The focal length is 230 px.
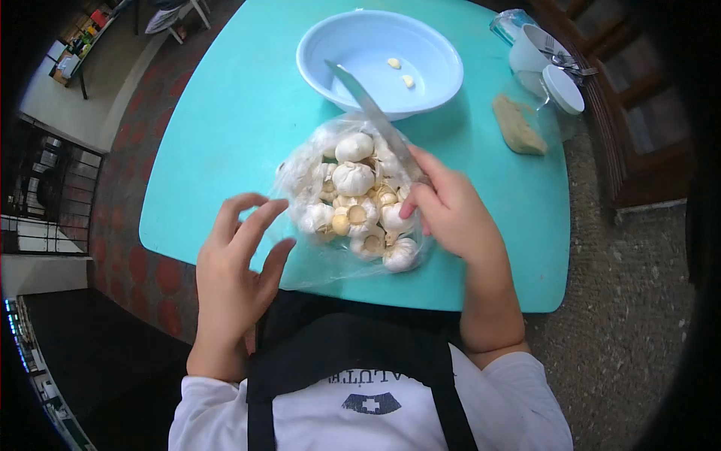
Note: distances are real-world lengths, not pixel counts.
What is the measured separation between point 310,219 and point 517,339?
34.1 cm

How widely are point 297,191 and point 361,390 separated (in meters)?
0.24

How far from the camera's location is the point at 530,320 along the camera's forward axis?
1.530ft

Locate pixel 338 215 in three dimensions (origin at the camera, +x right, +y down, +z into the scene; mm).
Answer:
(-17, -19, 272)

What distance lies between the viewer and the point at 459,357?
24.1 cm

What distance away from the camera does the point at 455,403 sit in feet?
0.52

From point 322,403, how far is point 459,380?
0.14 meters

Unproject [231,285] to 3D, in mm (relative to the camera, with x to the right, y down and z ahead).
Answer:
(-99, 43, 165)

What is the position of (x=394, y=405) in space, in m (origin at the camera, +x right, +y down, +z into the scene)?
(0.040, 0.169, 0.176)

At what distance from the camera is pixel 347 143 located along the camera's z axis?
0.27 metres

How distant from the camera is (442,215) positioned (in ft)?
0.66

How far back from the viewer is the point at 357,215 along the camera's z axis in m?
0.27

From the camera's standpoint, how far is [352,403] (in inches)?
6.87

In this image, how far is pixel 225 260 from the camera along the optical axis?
6.35 inches

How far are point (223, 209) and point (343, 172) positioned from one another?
0.15 m

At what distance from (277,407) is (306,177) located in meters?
0.26

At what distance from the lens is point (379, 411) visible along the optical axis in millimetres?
171
